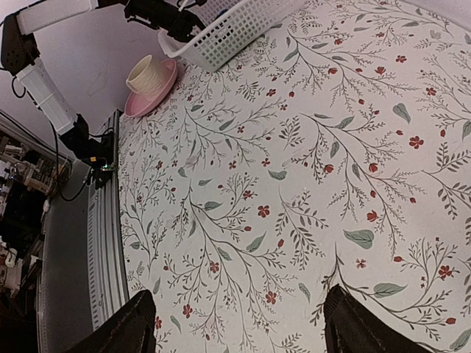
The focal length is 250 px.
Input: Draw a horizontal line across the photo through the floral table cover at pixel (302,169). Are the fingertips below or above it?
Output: Below
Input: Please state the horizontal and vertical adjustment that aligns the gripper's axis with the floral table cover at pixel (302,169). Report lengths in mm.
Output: Right: 80 mm, down: 34 mm
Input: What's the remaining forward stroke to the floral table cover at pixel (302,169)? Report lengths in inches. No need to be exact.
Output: 8 in
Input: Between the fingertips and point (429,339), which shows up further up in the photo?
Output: The fingertips
